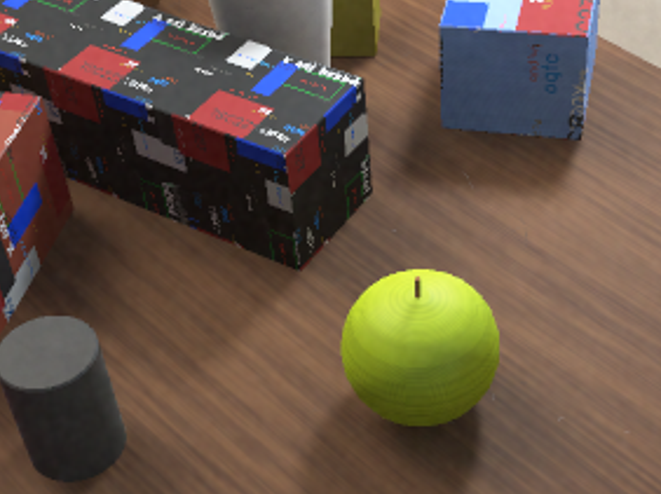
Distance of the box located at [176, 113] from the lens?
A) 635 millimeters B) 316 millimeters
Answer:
A)
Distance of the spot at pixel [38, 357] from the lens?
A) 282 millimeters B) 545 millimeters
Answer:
B)
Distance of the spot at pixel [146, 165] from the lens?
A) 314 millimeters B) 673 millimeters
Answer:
B)
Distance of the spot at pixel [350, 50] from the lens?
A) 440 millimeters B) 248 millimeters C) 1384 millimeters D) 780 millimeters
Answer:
D)
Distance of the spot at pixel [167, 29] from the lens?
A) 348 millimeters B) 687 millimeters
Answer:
B)
